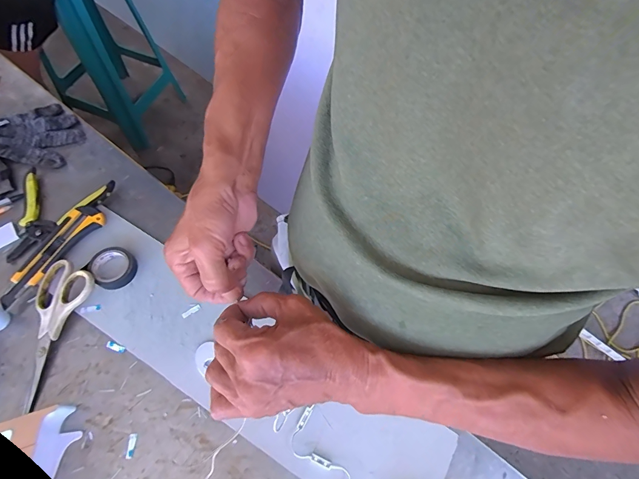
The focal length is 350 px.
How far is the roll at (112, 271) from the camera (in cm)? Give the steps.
Edge pixels: (87, 268), (137, 268)
Real size across the view ≈ 7.1 cm
Apparent size = 137 - 87 = 50 px
Depth = focal length · real size / apparent size = 350 · 7.1 / 50 = 49.7 cm
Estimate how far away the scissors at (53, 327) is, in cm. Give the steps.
Edge pixels: (92, 276), (23, 414)
Real size across the view ≈ 20.0 cm
Apparent size = √((92 - 23)² + (414 - 276)²) = 154 px
Depth = focal length · real size / apparent size = 350 · 20.0 / 154 = 45.5 cm
